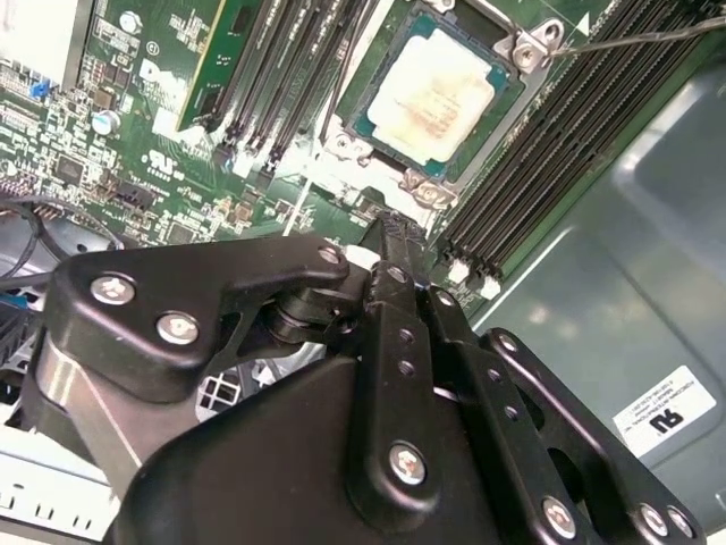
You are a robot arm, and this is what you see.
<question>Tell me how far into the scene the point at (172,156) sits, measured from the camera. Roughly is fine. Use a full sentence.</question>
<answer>From the lens, the point at (172,156) is about 21 centimeters away.</answer>
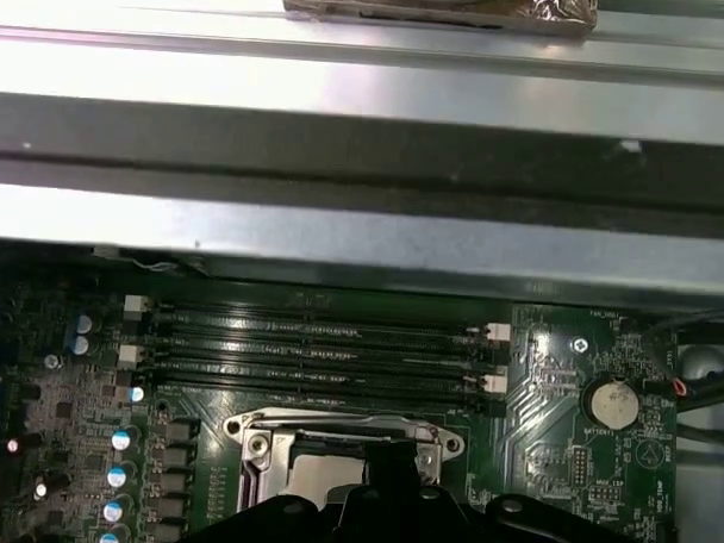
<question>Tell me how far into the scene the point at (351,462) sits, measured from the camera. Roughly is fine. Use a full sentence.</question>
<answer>From the lens, the point at (351,462) is about 19 centimeters away.</answer>
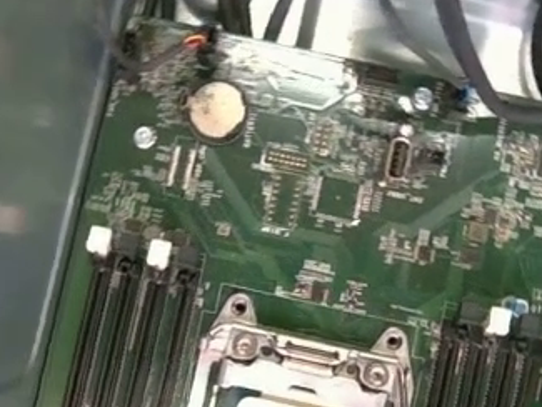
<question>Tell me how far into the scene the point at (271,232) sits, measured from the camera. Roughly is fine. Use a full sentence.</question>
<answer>From the lens, the point at (271,232) is about 24 centimeters away.</answer>
